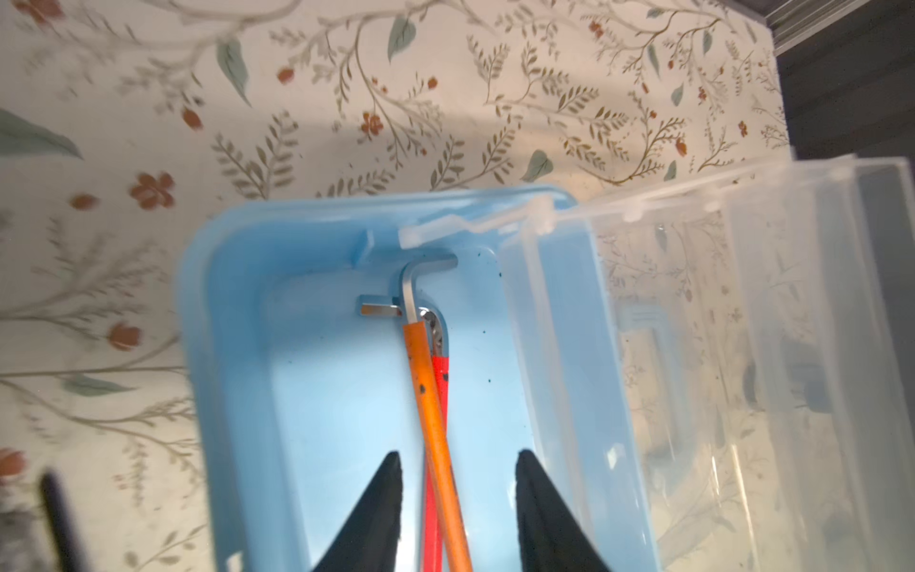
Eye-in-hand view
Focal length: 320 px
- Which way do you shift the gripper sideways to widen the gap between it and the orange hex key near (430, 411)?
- Right
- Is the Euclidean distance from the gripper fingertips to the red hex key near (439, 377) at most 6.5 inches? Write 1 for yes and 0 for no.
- 1
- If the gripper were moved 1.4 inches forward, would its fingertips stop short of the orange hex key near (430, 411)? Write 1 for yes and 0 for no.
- 1
